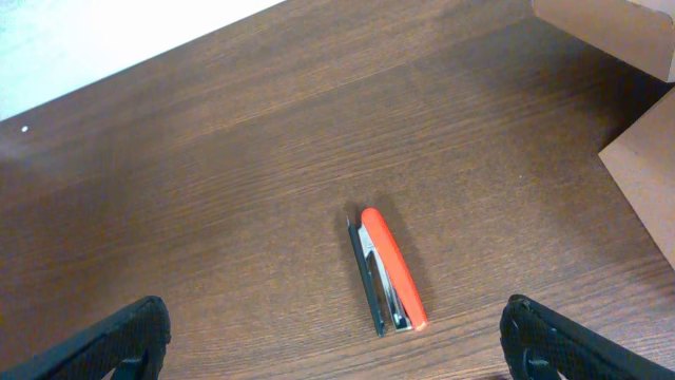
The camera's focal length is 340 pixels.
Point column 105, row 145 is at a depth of 42.7 centimetres.
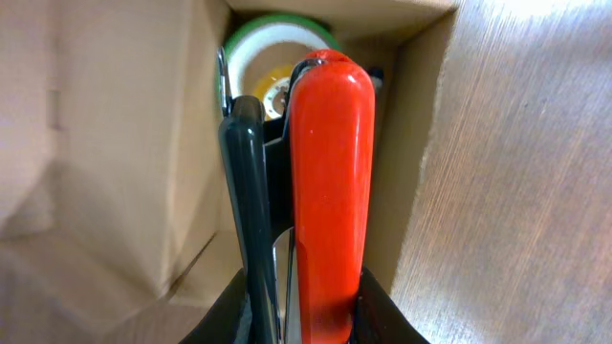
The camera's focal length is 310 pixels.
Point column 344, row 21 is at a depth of 21.1 centimetres.
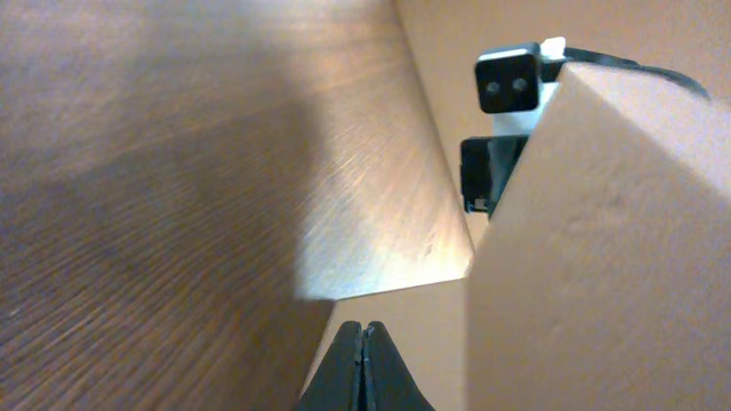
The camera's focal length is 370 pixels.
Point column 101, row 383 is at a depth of 12.6 centimetres.
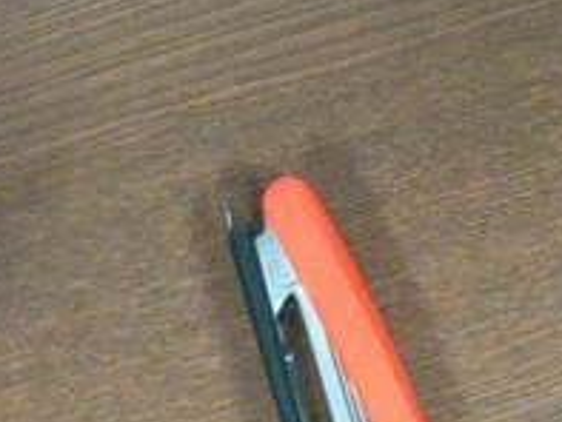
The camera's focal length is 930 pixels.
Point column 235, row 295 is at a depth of 30.3 centimetres.
